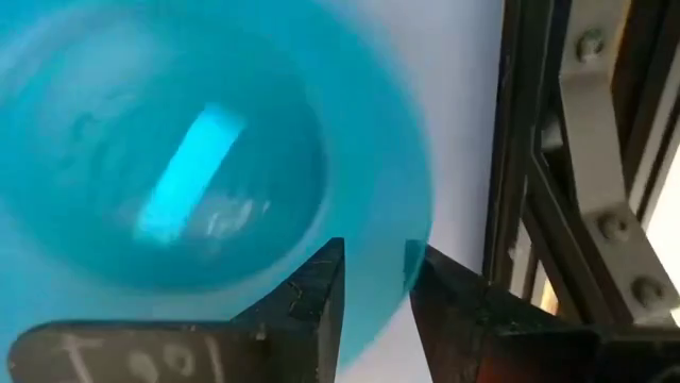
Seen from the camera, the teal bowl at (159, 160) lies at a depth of 14 cm.
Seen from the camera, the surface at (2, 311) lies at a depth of 12 cm.
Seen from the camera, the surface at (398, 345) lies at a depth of 20 cm.
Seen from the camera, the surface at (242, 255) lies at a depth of 16 cm.
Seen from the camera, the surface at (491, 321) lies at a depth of 6 cm.
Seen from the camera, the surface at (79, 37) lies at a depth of 11 cm.
